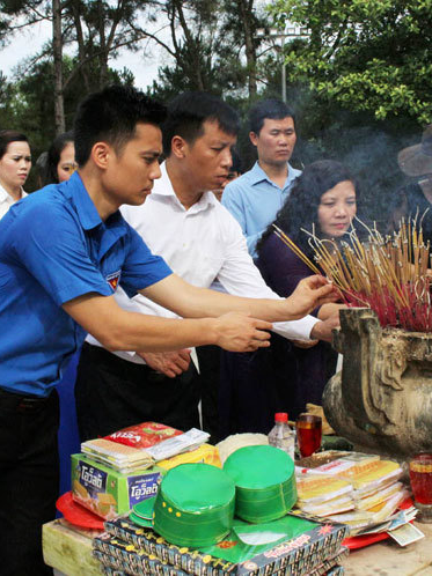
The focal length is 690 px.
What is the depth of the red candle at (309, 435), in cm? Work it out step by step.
Opposite edges: (306, 412), (306, 457)
Actual span ≈ 12.3 cm
Apparent span = 457 - 412 = 45 px
Distance from the camera = focal length × actual span / apparent span = 690 × 12.3 / 45 = 188.6 cm
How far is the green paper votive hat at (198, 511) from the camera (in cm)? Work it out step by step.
Opposite edges: (194, 463), (194, 549)
Actual span ≈ 16.0 cm
Apparent span = 549 - 463 = 86 px
Distance from the camera = focal length × actual span / apparent span = 690 × 16.0 / 86 = 128.4 cm
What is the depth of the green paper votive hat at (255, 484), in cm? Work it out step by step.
Opposite edges: (261, 444), (260, 523)
Actual span ≈ 15.8 cm
Apparent span = √((261 - 260)² + (523 - 444)²) = 79 px
Distance from the camera = focal length × actual span / apparent span = 690 × 15.8 / 79 = 138.0 cm
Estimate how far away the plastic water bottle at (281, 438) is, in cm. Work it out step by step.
Opposite edges: (277, 413), (294, 459)
Actual span ≈ 13.5 cm
Apparent span = √((294 - 277)² + (459 - 413)²) = 49 px
Distance from the camera = focal length × actual span / apparent span = 690 × 13.5 / 49 = 190.1 cm
